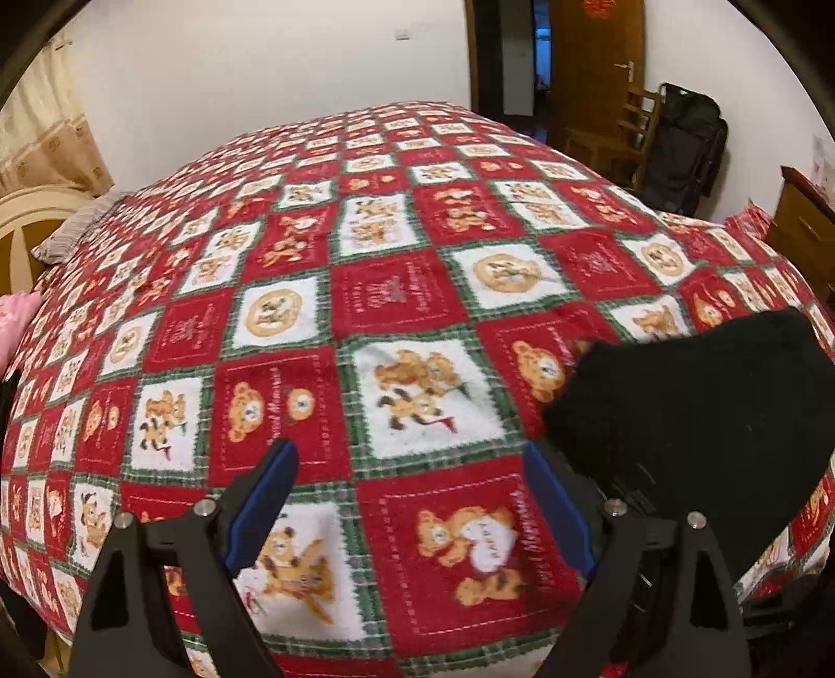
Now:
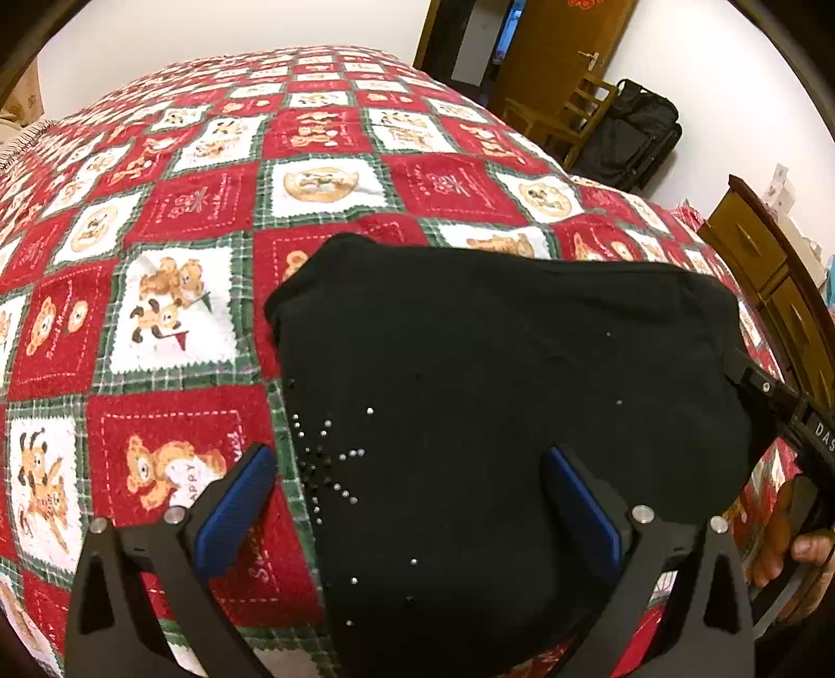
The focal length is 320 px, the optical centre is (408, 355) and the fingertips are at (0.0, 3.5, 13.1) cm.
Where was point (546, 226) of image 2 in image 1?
[674, 291]
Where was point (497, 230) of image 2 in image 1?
[645, 304]
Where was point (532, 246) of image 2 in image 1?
[672, 315]
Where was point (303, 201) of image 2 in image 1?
[502, 292]
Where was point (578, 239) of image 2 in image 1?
[696, 297]
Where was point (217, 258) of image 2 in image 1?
[453, 350]
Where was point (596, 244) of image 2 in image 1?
[708, 298]
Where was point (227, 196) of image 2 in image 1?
[426, 286]
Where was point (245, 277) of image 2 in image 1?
[490, 368]
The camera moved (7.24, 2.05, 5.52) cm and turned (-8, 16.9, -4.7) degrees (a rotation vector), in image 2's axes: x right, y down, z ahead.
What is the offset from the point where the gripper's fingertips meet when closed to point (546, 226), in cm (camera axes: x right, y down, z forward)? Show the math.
Same point in image 1: (674, 291)
Lens distortion: too large to triangulate
Depth ≈ 19.5 cm
Right of the camera ≈ 9.6 cm
Down from the camera ≈ -9.0 cm
Offset = (right, down, depth) - fingertips = (9.6, -9.0, 19.5) - (0.0, 3.5, 13.1) = (9.6, -12.5, 6.4) cm
Between the fingers? no
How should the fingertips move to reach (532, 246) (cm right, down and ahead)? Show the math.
Same point in image 1: (672, 315)
Lens distortion: too large to triangulate
Depth ≈ 18.3 cm
Right of the camera ≈ 7.8 cm
Down from the camera ≈ -6.9 cm
Offset = (right, down, depth) - fingertips = (7.8, -6.9, 18.3) - (0.0, 3.5, 13.1) = (7.8, -10.4, 5.2) cm
Between the fingers? no
